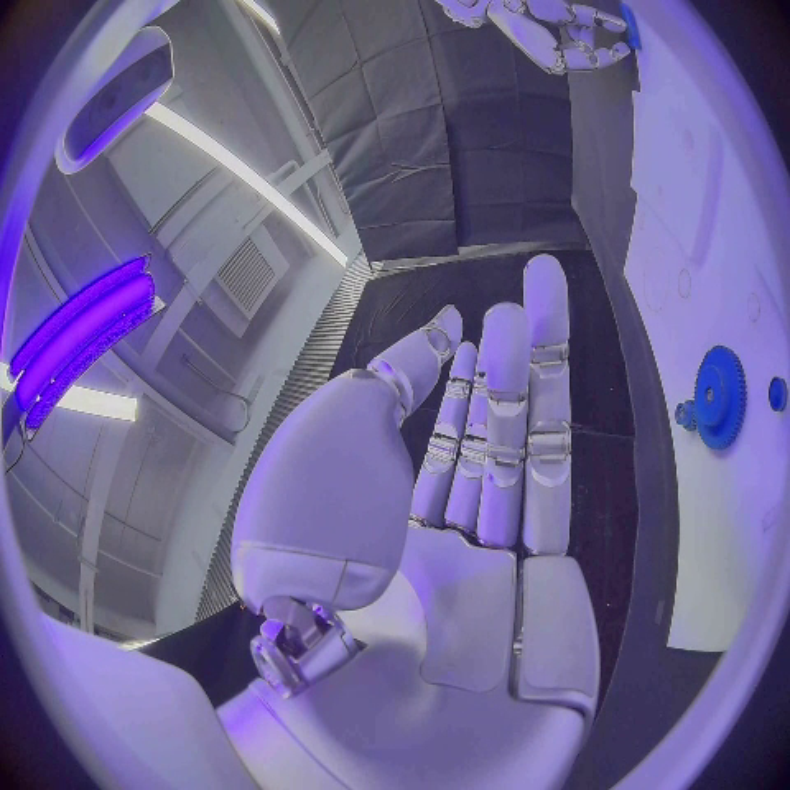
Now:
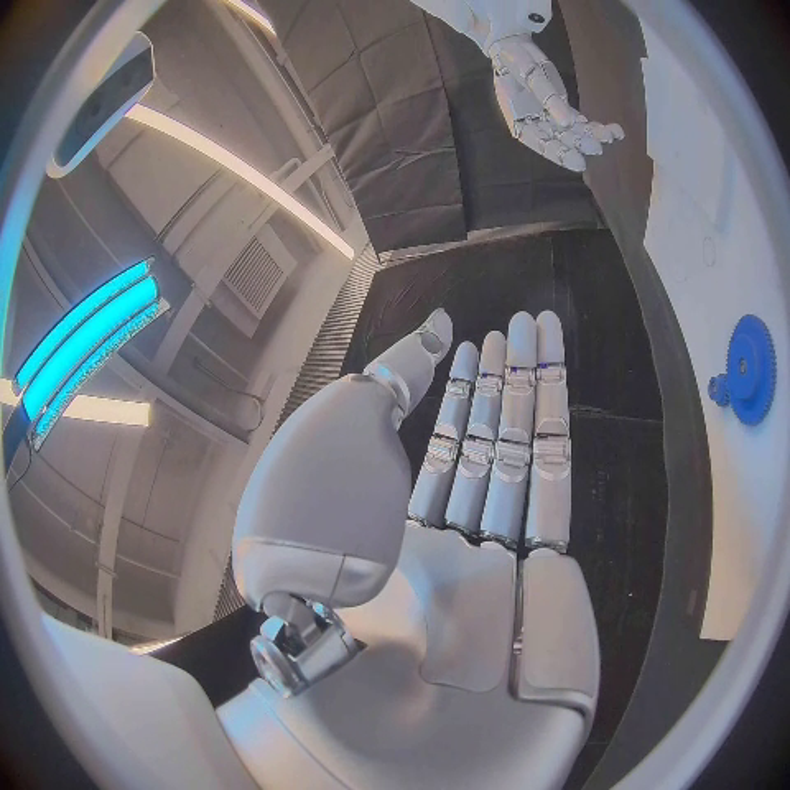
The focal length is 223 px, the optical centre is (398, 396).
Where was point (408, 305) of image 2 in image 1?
[398, 316]
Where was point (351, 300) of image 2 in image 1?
[342, 307]
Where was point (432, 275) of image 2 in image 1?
[422, 288]
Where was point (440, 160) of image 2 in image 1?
[435, 176]
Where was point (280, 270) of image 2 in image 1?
[272, 272]
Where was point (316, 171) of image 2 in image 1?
[313, 176]
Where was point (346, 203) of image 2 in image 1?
[341, 209]
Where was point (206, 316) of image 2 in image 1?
[196, 313]
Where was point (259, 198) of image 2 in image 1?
[255, 198]
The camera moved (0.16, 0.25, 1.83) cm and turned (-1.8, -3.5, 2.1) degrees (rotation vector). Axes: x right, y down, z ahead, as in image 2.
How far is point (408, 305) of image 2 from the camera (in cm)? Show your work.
Same point in image 1: (398, 316)
Lens distortion: too large to triangulate
Depth: about 109.2 cm
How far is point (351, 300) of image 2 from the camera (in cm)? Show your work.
Same point in image 1: (342, 307)
Lens distortion: too large to triangulate
Depth: about 138.3 cm
